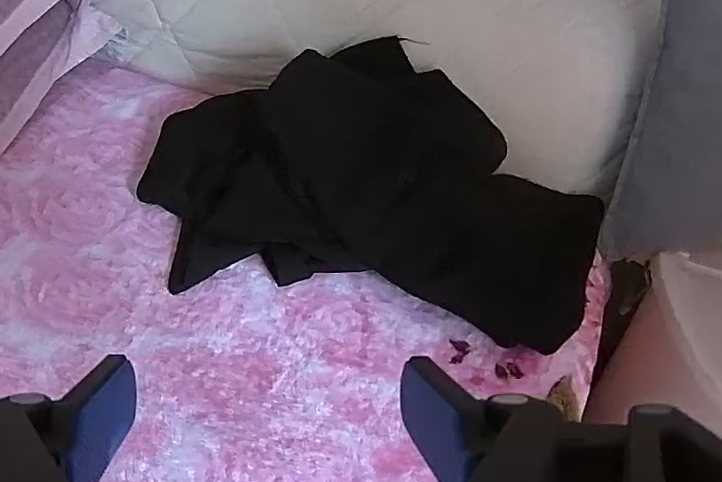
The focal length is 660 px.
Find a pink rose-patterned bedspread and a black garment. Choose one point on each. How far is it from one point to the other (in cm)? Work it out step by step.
Pink rose-patterned bedspread: pixel (269, 437), depth: about 55.2 cm
Black garment: pixel (362, 164), depth: about 66.1 cm
Gap in the image plane: about 26.0 cm
Depth gap = 66.1 - 55.2 = 10.9 cm
Straight-line distance = sqrt(gap in the image plane^2 + depth gap^2) = sqrt(26.0^2 + 10.9^2) = 28.2 cm
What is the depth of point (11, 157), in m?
0.815
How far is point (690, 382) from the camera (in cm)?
60.5
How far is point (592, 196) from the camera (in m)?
0.746
